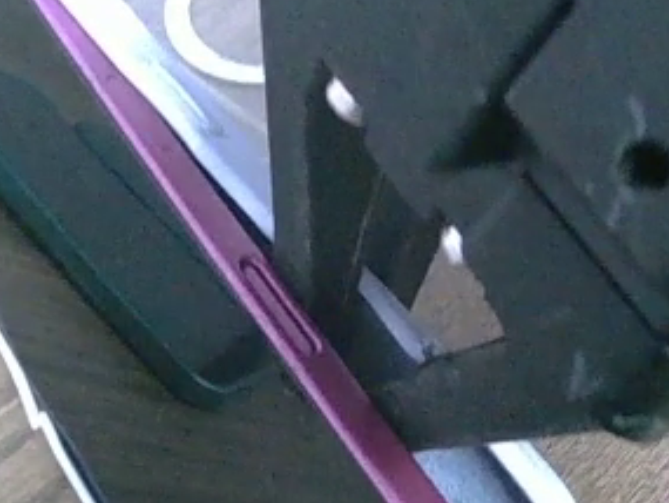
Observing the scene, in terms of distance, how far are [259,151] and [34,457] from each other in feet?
0.285

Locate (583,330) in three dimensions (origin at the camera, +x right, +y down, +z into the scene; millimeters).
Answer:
(17, 5, 61)

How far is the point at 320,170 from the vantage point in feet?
0.368

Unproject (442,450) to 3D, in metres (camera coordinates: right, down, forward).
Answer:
(0.014, 0.026, 0.119)

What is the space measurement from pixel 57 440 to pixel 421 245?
8.9 centimetres

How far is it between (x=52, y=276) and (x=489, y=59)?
130 mm

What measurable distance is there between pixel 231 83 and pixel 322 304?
0.409ft

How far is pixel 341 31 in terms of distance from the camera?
0.065 m

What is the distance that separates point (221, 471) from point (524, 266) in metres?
0.088

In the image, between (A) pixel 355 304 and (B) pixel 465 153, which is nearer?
(B) pixel 465 153

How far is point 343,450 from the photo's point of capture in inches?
4.62

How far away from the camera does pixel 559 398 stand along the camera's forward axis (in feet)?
0.212

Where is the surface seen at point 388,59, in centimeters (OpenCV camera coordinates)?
(0.4, -1.3, 6.2)

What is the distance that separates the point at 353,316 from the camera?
0.422 ft

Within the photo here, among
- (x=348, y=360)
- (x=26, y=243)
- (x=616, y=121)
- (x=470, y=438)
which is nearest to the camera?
(x=616, y=121)

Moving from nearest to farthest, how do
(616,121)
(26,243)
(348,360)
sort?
1. (616,121)
2. (348,360)
3. (26,243)

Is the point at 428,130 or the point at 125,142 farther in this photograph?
the point at 125,142

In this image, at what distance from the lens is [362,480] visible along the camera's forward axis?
0.116 meters

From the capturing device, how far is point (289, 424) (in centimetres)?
12.5

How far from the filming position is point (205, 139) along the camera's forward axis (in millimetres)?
140

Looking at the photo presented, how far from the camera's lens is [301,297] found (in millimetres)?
126

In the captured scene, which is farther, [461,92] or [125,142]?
[125,142]

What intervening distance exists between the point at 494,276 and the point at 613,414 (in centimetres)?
1.3
